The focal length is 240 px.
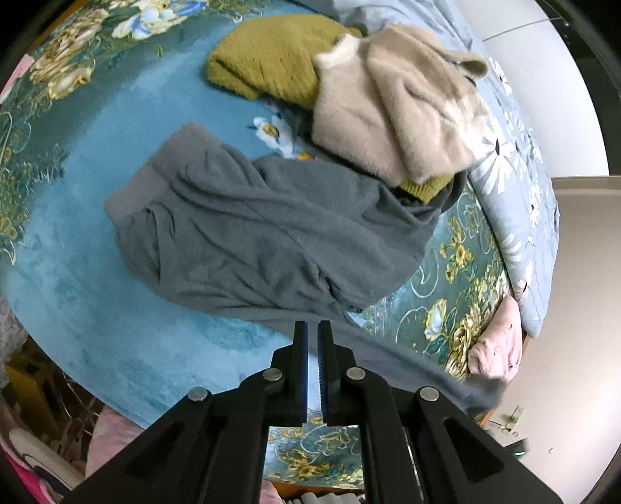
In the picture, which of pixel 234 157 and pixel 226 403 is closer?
pixel 226 403

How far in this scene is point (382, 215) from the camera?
12.48 inches

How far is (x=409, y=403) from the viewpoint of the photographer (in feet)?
0.217

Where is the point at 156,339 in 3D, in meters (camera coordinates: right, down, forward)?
(-0.185, 0.092, 0.237)

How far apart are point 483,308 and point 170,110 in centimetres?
72.8

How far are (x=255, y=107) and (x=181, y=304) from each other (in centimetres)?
27.0

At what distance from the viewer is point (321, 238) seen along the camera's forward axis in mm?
281

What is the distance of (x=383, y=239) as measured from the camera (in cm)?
32.4

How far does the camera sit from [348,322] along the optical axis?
318 mm

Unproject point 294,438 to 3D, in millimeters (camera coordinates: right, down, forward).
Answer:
(-23, 280, 307)

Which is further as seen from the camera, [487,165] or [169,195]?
[487,165]

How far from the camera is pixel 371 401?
0.206 ft

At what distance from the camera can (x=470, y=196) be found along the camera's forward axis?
43.5cm

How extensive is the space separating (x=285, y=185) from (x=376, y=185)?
4.66 inches

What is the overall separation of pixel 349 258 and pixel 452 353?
0.369m

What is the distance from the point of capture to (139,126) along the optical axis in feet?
0.675

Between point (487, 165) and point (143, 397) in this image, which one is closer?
point (143, 397)

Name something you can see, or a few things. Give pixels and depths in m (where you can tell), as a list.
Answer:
- grey sweatpants (264, 233): 0.261 m
- teal floral blanket (97, 310)
- mustard knit (268, 70): 0.233 m
- beige fluffy sweater (396, 120): 0.240 m
